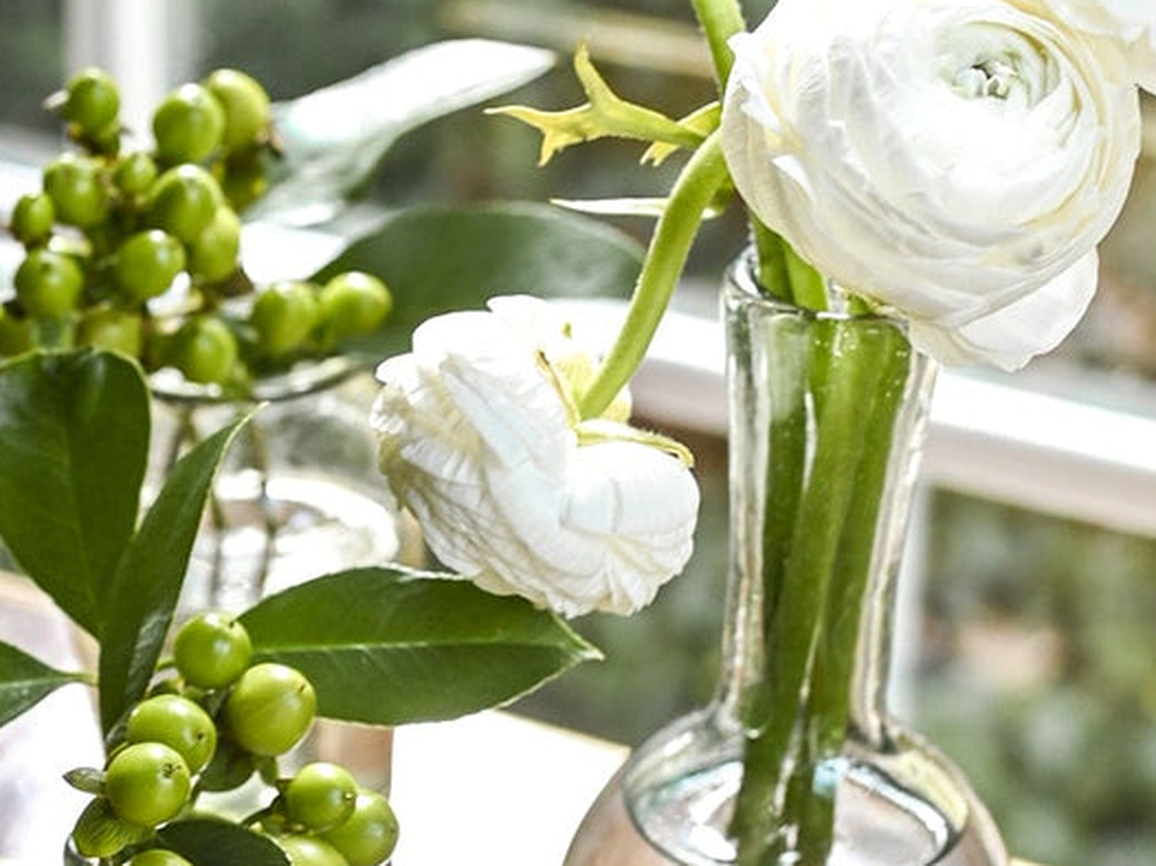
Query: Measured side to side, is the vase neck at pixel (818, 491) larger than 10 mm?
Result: Yes.
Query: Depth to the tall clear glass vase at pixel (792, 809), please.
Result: 713 mm.
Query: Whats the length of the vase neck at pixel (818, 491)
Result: 58 mm.
